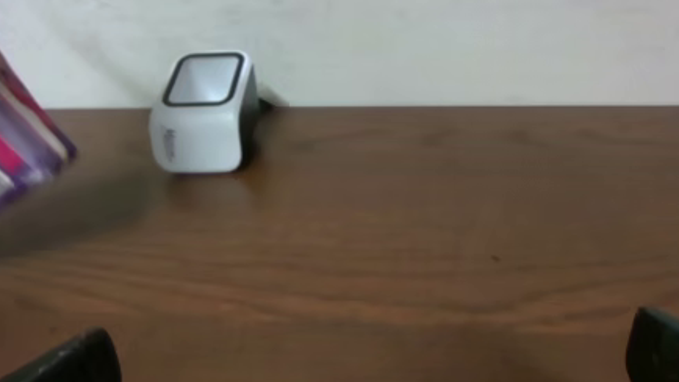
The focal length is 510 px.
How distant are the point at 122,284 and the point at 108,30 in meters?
0.36

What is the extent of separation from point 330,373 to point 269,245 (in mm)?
131

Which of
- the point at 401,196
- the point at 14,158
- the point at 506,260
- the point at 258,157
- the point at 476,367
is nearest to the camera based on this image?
the point at 476,367

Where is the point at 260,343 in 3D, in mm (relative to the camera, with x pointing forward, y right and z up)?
(313, -48, -93)

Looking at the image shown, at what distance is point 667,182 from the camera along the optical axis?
419 millimetres

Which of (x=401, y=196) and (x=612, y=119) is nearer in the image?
(x=401, y=196)

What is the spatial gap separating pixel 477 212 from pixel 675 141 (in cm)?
23.2

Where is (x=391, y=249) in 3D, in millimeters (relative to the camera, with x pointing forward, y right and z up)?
(377, 39, -43)

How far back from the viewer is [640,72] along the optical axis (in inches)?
20.86

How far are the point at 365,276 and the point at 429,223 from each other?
0.257 feet

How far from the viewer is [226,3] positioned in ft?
1.83

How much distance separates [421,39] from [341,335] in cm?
35.7

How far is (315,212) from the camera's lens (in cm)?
42.7

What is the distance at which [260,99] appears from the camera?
0.61 m

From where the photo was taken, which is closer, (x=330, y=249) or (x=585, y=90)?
(x=330, y=249)

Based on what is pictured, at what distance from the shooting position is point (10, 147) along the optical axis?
312mm

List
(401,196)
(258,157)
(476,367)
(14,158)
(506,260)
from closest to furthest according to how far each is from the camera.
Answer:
(476,367)
(14,158)
(506,260)
(401,196)
(258,157)

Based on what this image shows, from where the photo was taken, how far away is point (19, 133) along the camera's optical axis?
31.3 cm

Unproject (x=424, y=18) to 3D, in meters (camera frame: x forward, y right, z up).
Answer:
(0.535, 0.092, 0.185)

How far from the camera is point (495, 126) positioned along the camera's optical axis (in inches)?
20.99

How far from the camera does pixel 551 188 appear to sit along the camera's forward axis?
1.393 ft

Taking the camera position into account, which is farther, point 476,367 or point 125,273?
point 125,273

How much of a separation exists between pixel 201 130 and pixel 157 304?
0.580 feet
